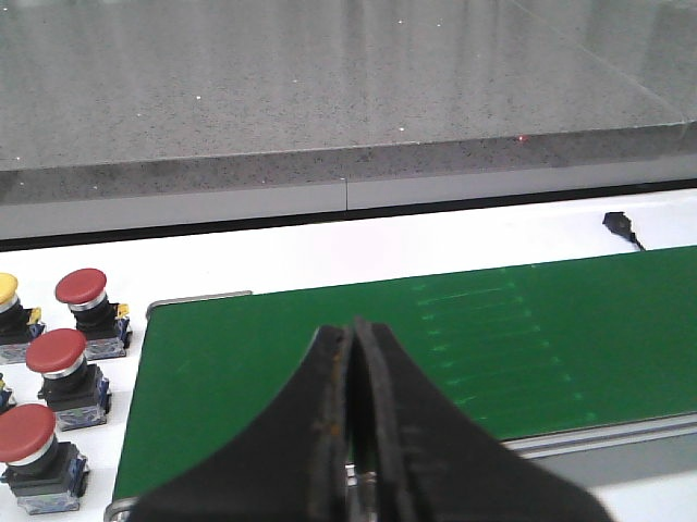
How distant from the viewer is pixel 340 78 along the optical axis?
2.298ft

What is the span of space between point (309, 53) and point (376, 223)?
317 mm

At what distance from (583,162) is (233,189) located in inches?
15.28

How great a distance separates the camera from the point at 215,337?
0.38 metres

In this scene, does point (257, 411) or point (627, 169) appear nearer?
point (257, 411)

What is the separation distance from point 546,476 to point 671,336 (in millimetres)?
376

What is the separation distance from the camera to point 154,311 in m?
0.40

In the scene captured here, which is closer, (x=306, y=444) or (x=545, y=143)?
(x=306, y=444)

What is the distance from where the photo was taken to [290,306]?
0.41 meters

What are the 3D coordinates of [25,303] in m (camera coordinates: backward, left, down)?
(-0.509, 0.306, 0.063)

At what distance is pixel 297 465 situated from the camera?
63 millimetres

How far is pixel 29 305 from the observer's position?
0.51 metres

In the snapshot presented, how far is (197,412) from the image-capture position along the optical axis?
13.15 inches

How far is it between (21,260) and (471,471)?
61.2 centimetres

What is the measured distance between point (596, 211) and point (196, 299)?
459mm

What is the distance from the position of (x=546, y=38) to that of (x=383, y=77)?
0.30 m

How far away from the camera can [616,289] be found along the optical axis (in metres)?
0.41

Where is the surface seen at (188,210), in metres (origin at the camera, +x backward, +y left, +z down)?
(-0.582, 0.175, -0.029)

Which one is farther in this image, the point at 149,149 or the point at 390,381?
the point at 149,149

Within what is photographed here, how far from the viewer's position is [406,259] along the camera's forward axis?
0.55 meters

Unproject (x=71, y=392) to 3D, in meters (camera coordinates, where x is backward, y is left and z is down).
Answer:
(-0.381, 0.197, 0.110)

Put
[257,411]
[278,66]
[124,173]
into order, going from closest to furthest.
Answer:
[257,411], [124,173], [278,66]

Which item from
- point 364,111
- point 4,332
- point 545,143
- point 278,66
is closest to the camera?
point 4,332
